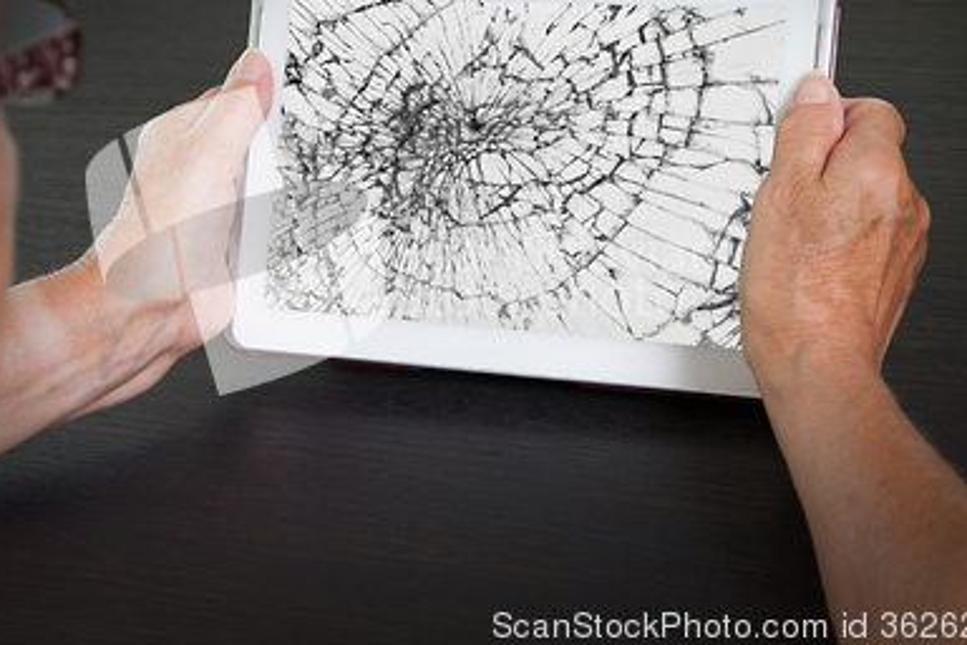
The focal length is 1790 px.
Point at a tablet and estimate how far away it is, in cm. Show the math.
Position in the image: (520, 159)
Edges: (243, 205), (827, 69)
Size in the image = sqrt((827 - 243)**2 + (205 - 69)**2) = 600 px
True size ~ 28.4 cm
Depth = focal length * true size / size in the image = 1790 * 28.4 / 600 = 84.7 cm
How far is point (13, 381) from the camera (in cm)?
84.0
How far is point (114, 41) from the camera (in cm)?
103.6
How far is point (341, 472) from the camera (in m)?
0.790
